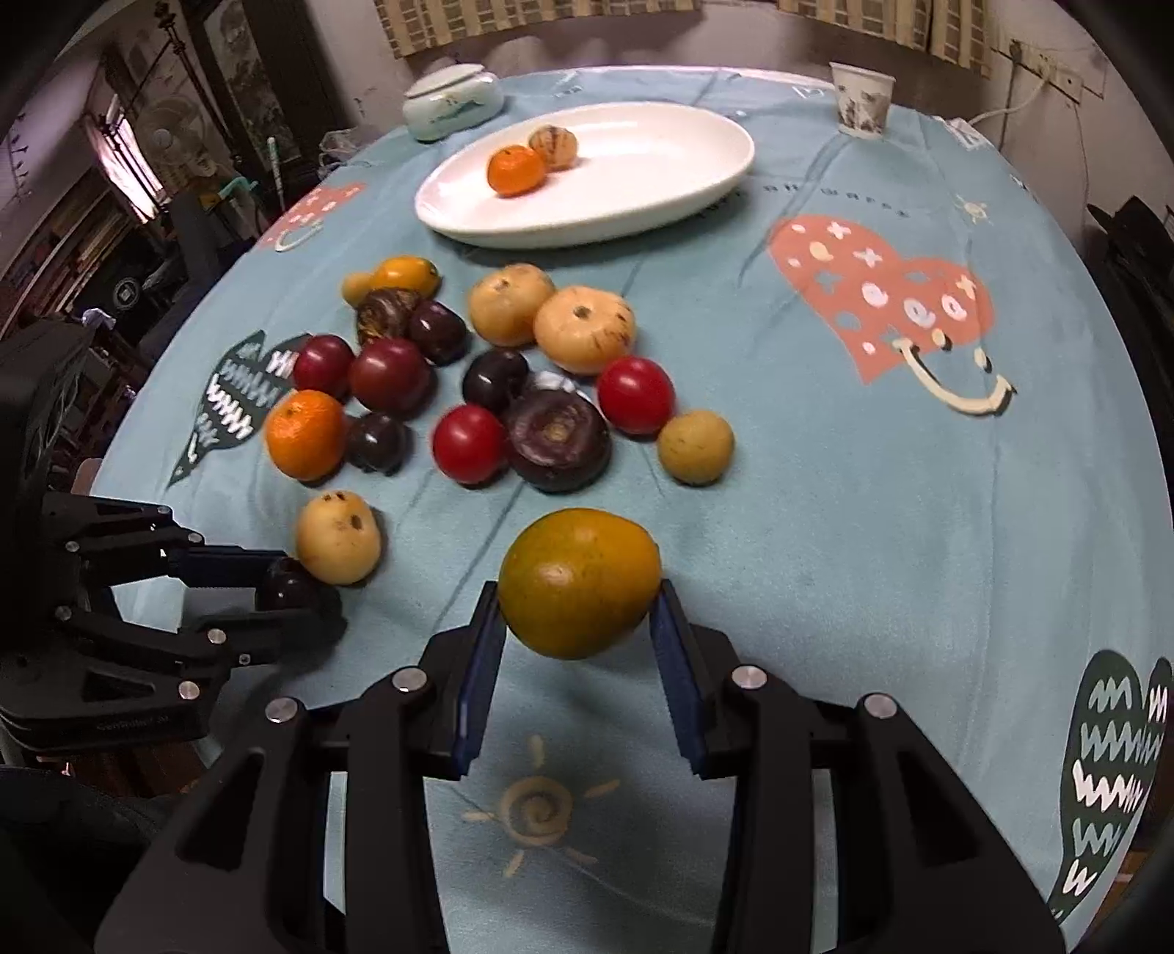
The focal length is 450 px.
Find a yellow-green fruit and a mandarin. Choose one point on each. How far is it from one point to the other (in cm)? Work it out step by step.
Yellow-green fruit: pixel (580, 580), depth ~ 9.9 cm
Mandarin: pixel (518, 171), depth ~ 27.6 cm
Gap in the image plane ~ 25.6 cm
Depth gap = 27.6 - 9.9 = 17.7 cm
Distance = sqrt(gap in the image plane**2 + depth gap**2) = sqrt(25.6**2 + 17.7**2) = 31.1 cm
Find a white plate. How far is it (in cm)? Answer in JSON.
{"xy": [661, 184], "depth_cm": 26.9}
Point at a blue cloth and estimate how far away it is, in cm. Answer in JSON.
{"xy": [844, 514], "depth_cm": 15.3}
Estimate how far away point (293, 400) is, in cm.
19.0
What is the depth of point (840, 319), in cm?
19.4
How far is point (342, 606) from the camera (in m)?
0.170
